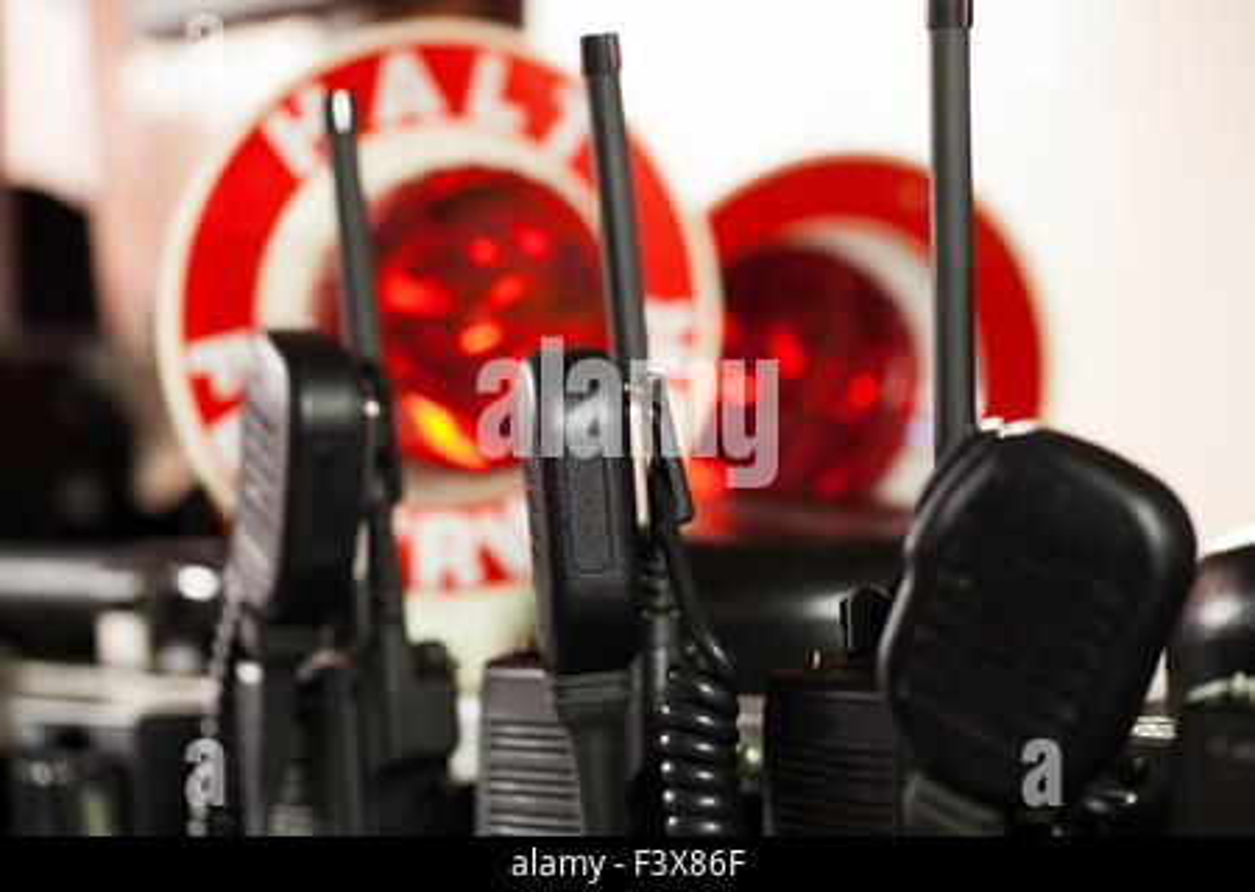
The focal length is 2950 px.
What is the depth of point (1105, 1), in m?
0.89
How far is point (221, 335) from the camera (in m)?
1.11
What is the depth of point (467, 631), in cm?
108.9
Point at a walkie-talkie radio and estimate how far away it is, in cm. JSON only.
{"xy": [617, 564], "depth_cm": 81.6}
